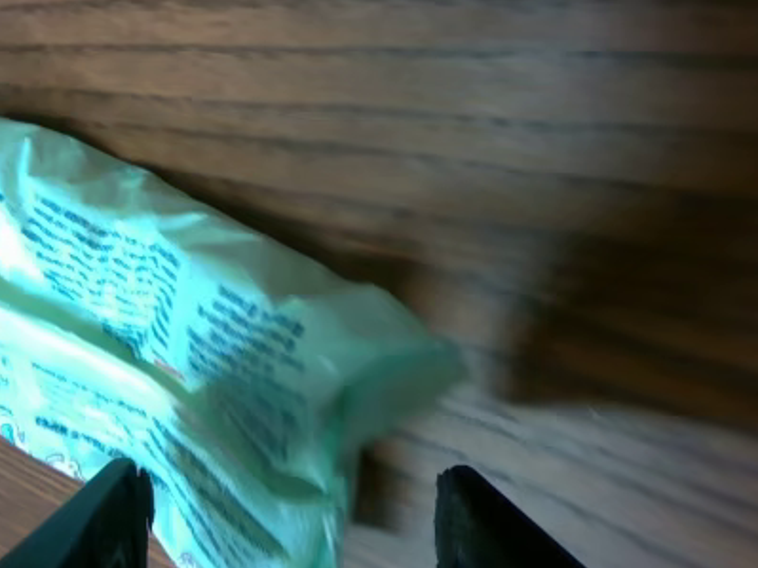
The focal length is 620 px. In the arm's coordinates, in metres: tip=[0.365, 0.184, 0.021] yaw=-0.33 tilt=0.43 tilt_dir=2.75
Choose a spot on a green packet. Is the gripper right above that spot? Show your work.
Green packet: at (158, 340)
Where the gripper would land: (325, 467)
Offset right in the picture ≈ -0.033 m
Offset up in the picture ≈ 0.015 m
Picture right, in the arm's axes = (cos(yaw), sin(yaw)) = (cos(-0.33), sin(-0.33)) = (0.946, -0.324)
Picture up, in the arm's axes = (-sin(yaw), cos(yaw)) = (0.324, 0.946)
Move = offset right × picture right + offset up × picture up = -0.033 × (0.946, -0.324) + 0.015 × (0.324, 0.946) = (-0.026, 0.025) m
New position = tip + move = (0.365, 0.184) + (-0.026, 0.025) = (0.339, 0.209) m
Length of the move = √((-0.026)² + 0.025²) = 0.036 m
Lined up (within 0.02 m)? 0.036 ≥ 0.02, so no
